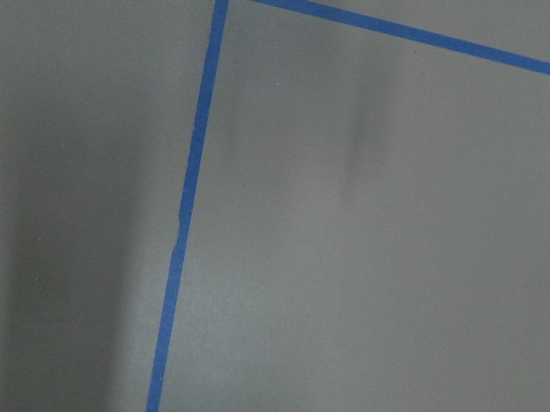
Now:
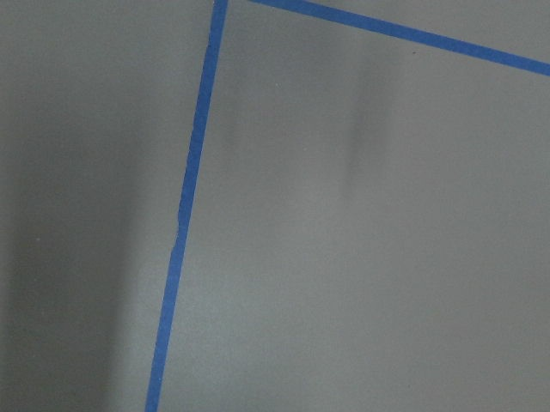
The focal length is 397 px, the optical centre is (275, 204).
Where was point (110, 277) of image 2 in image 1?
[111, 277]
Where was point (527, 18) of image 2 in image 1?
[528, 17]
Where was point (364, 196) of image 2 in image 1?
[365, 196]
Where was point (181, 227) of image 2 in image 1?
[182, 226]
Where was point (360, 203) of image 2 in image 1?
[361, 203]
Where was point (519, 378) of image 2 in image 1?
[519, 377]
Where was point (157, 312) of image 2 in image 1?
[158, 311]
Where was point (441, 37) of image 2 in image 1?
[442, 36]
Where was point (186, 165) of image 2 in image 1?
[187, 164]
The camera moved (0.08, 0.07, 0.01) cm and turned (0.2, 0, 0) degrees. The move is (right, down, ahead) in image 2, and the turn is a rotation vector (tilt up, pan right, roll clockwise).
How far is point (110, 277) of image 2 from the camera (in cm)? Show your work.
Same point in image 1: (111, 277)
Lens distortion: small
With the camera's turn undone = (111, 277) rotated by (-0.2, 0, 0) degrees = (111, 278)
Shift in x = 111 − 110 = 1 px, too small to triangulate
Depth by eye ≈ 31.1 cm
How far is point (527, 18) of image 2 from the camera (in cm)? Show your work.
Same point in image 1: (528, 17)
Lens distortion: small
With the camera's turn undone = (528, 17) rotated by (-0.2, 0, 0) degrees = (528, 19)
Shift in x = 528 − 527 = 1 px, too small to triangulate
Depth by eye ≈ 33.9 cm
